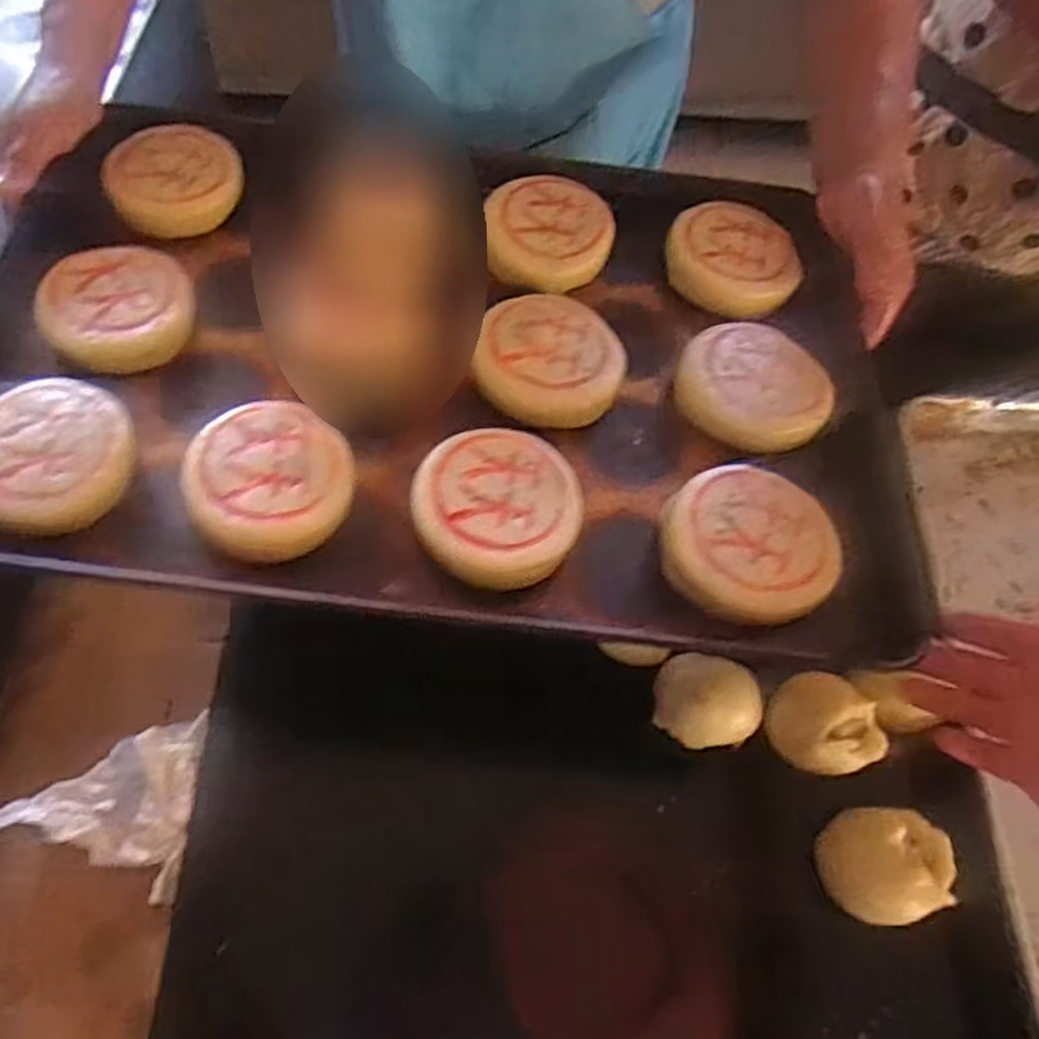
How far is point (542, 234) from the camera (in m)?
0.572
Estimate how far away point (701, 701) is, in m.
0.572
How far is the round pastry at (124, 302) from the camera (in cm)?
52.6
